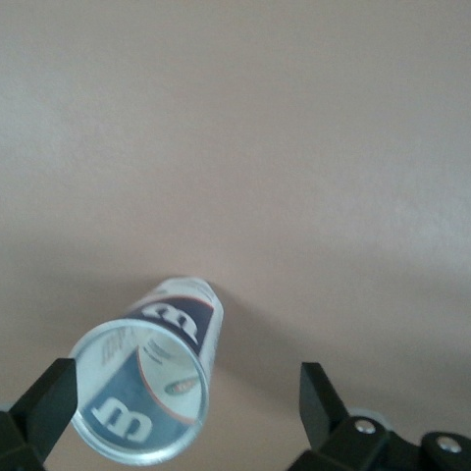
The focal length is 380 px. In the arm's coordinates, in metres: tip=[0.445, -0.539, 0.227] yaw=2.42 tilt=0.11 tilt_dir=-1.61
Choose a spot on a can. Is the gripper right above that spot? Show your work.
Can: at (152, 422)
Where the gripper would land: (200, 351)
Gap right in the image ≈ -0.030 m
Gap up in the image ≈ -0.042 m
Image right, in the arm's axes = (cos(yaw), sin(yaw)) = (cos(2.42), sin(2.42)) = (-0.751, 0.661)
Image up, in the arm's axes = (-sin(yaw), cos(yaw)) = (-0.661, -0.751)
Move = gap right × image right + gap up × image up = -0.030 × (-0.751, 0.661) + (-0.042) × (-0.661, -0.751) = (0.050, 0.012) m
Target = tip + move = (0.445, -0.539) + (0.050, 0.012) = (0.495, -0.527) m
Distance to move = √(0.050² + 0.012²) = 0.051 m
Lined up (within 0.02 m)? 0.051 ≥ 0.02, so no
